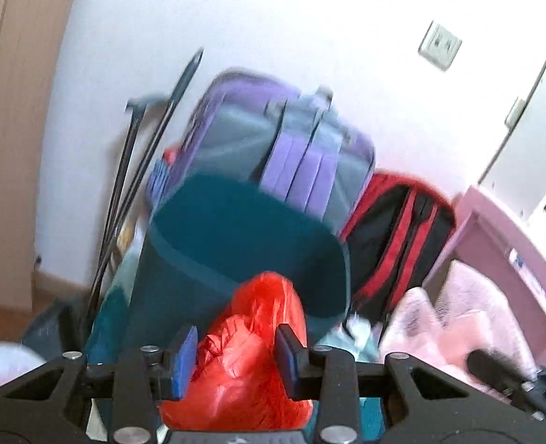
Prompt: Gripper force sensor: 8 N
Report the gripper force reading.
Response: 8 N

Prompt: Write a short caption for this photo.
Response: A gripper holds something red and crumpled in front of an open bin, with bags behind it.

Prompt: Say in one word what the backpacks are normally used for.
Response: Carrying

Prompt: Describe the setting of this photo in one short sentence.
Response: It is a cluttered indoor corner beside a plain, pale wall.

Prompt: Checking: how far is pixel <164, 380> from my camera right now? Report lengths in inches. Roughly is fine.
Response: approx. 4 inches

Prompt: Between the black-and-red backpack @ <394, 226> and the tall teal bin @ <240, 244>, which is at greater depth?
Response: the black-and-red backpack

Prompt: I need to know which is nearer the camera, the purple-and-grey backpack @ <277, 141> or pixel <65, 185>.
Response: the purple-and-grey backpack @ <277, 141>

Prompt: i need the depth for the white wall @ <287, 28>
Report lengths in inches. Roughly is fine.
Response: approx. 23 inches

